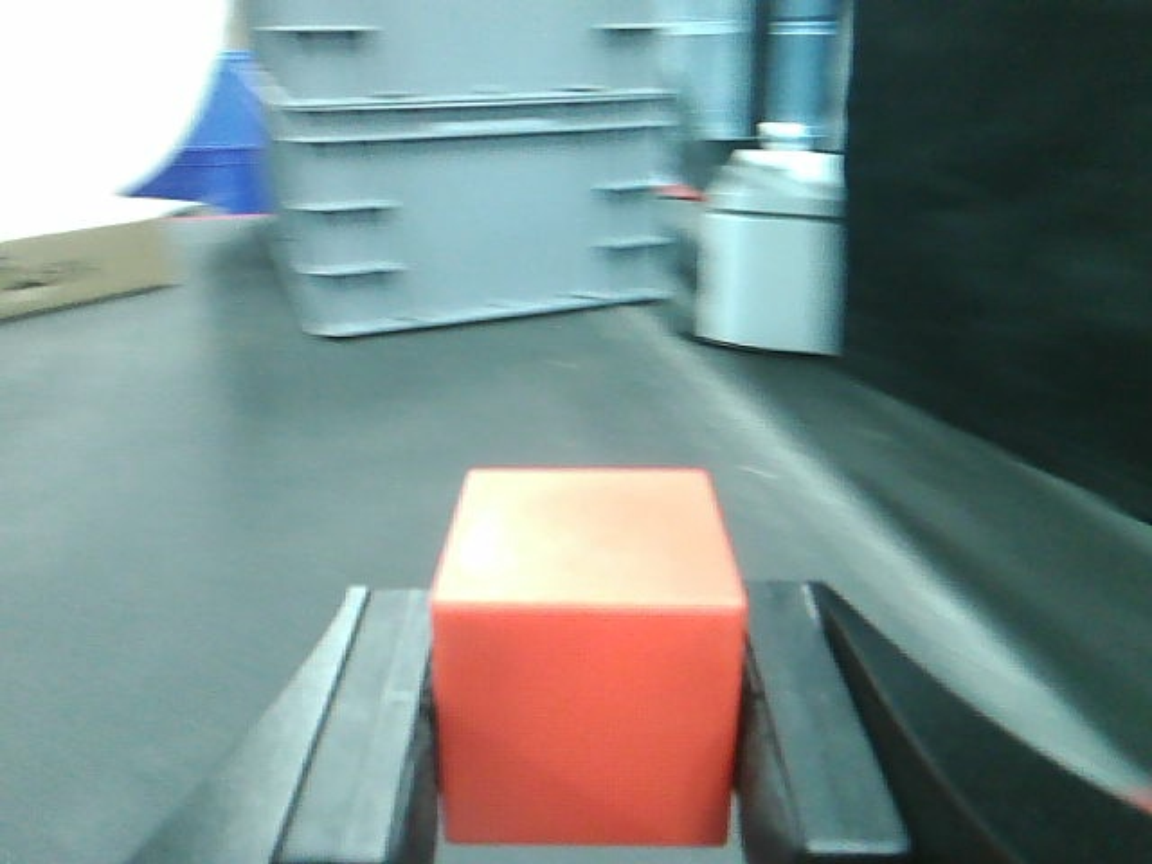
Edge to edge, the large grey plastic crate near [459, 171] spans 23 centimetres.
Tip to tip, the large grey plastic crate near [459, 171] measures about 40 centimetres.
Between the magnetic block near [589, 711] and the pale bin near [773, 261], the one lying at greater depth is the pale bin.
